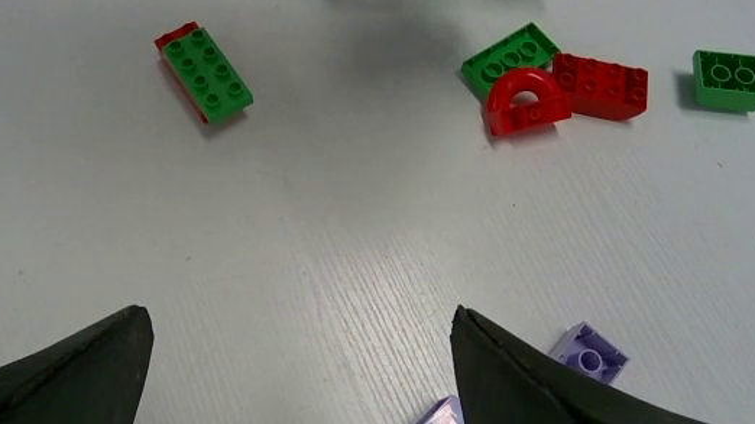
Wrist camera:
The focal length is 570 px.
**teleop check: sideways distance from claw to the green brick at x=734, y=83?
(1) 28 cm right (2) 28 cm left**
1

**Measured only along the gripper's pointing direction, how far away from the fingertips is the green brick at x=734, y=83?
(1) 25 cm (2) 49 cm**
1

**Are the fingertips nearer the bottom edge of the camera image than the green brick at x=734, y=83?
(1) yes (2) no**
1

